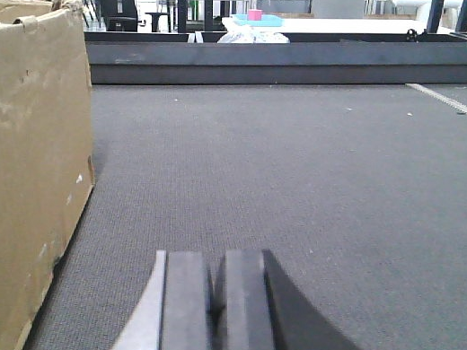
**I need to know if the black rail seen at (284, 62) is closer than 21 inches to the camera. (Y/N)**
N

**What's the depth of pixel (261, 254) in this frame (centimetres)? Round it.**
about 11 centimetres

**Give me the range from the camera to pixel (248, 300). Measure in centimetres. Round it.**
about 9 centimetres

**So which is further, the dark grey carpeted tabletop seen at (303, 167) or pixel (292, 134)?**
pixel (292, 134)

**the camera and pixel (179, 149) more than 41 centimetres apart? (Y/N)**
Y

